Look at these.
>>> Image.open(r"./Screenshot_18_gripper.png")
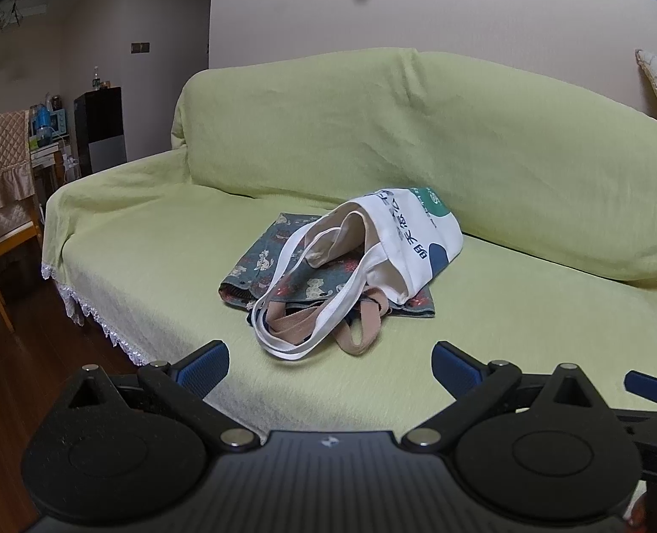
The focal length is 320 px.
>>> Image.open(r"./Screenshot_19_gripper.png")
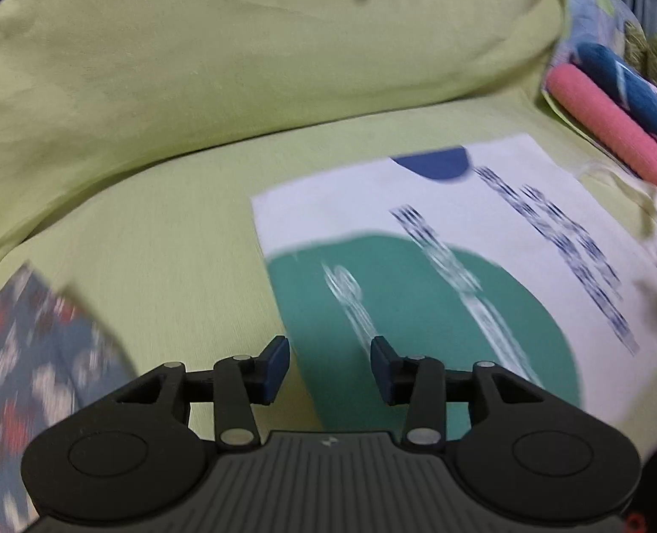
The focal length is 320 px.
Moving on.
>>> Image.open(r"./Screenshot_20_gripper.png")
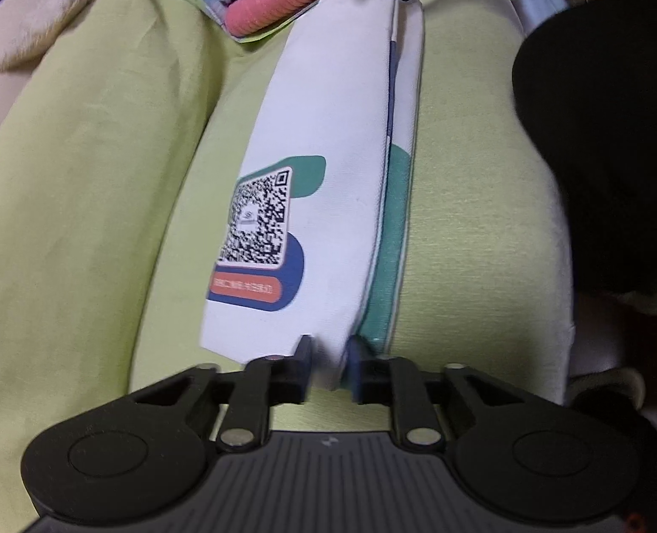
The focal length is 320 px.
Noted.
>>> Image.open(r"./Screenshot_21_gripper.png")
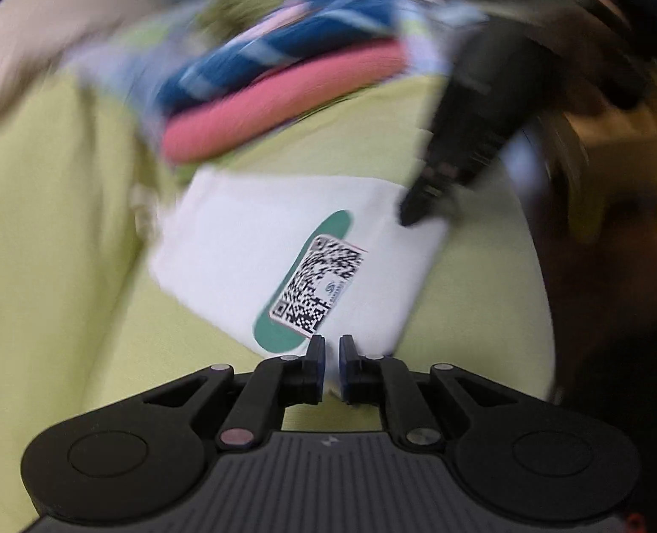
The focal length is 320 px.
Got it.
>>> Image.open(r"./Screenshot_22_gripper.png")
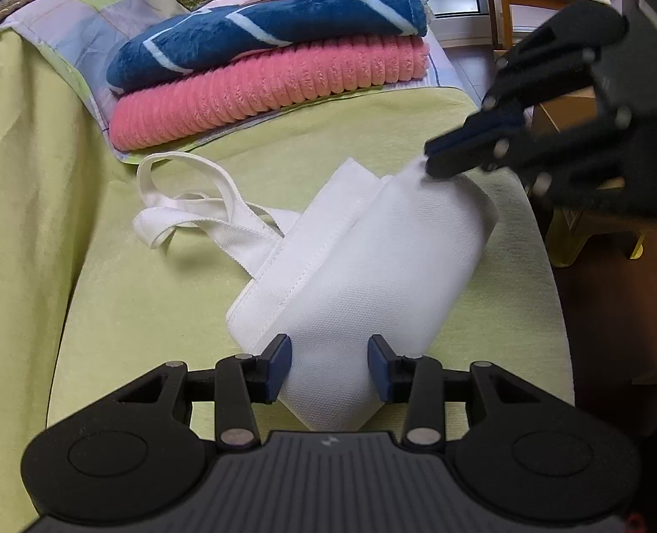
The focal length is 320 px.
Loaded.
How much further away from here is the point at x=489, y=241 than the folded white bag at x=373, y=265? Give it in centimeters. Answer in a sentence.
From the viewpoint, the point at x=489, y=241 is farther than the folded white bag at x=373, y=265 by approximately 3.9 centimeters.
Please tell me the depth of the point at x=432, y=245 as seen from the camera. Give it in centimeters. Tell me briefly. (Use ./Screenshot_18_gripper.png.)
The camera depth at the point at x=432, y=245 is 55.8 centimeters.
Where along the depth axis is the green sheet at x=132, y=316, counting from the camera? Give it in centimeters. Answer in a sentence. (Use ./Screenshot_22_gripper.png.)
The camera depth at the green sheet at x=132, y=316 is 28.1 centimeters.
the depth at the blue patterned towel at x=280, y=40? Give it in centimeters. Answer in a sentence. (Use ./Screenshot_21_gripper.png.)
From the look of it, the blue patterned towel at x=280, y=40 is 38.6 centimeters from the camera.
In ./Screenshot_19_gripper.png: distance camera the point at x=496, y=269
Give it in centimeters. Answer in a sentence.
The distance from the camera to the point at x=496, y=269 is 21.8 centimeters.
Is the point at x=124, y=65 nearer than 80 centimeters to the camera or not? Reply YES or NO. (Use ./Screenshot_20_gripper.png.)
YES
